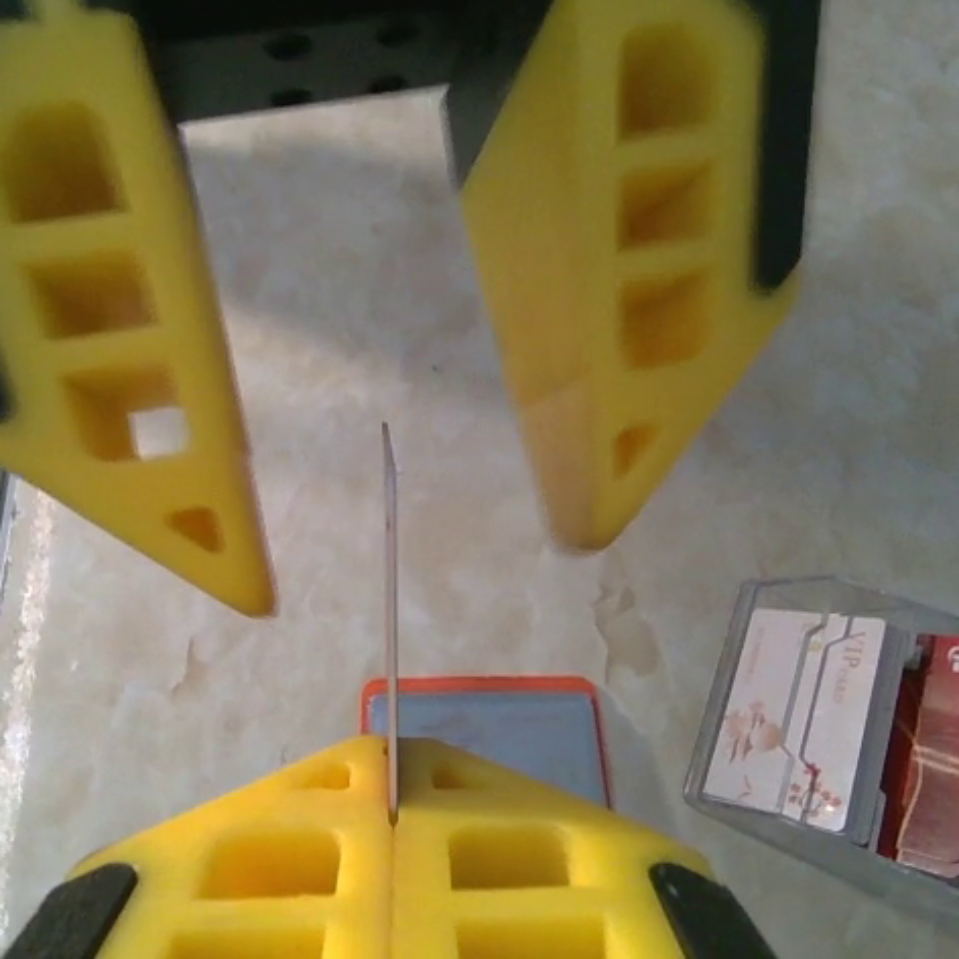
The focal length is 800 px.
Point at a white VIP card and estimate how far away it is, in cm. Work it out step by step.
Position in the image: (791, 740)
Edge pixels: (775, 811), (814, 612)
Size in pixels = √((814 - 775)² + (811 - 612)²) = 203 px
Real size ≈ 8.4 cm
Depth = focal length × real size / size in pixels = 800 × 8.4 / 203 = 33.1 cm
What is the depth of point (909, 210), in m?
0.47
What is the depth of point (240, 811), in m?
0.07
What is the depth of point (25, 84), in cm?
6.9
